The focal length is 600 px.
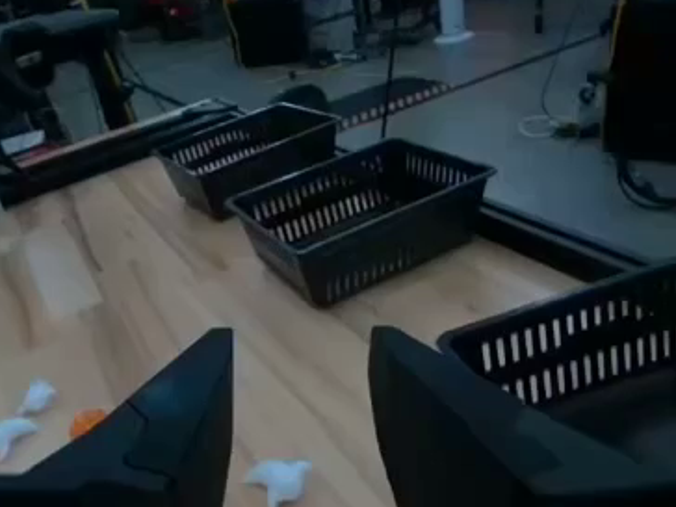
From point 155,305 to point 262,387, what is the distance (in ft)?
0.433

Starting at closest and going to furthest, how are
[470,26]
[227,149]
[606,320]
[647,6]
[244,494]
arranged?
[244,494] < [606,320] < [227,149] < [647,6] < [470,26]

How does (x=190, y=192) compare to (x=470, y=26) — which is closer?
(x=190, y=192)

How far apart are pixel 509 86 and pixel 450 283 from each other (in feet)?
10.066

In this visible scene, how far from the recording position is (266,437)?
11.92 inches

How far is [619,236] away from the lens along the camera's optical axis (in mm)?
1897

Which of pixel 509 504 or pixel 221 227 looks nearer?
pixel 509 504

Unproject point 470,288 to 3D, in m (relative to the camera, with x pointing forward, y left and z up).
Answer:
(0.395, -0.081, -0.022)

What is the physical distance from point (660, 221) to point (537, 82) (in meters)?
1.504

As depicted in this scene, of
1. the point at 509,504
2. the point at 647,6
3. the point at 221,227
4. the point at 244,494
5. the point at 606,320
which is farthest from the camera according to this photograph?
the point at 647,6

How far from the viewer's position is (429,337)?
14.09 inches

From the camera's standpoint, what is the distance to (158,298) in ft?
1.425

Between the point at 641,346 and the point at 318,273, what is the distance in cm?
16.9

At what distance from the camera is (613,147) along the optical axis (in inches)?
88.31

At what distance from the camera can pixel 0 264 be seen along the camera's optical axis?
20.52 inches

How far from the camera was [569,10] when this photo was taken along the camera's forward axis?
4140 millimetres

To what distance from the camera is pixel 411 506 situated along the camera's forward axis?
9.0cm

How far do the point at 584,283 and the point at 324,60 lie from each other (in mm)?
3988

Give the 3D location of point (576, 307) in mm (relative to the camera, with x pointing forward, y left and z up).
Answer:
(291, -105, -24)

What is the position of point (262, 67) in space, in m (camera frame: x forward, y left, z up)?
(4.229, 0.537, 1.308)

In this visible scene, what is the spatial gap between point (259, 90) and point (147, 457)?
3535 millimetres

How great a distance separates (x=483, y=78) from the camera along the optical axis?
344.0 cm

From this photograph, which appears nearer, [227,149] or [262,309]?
[262,309]
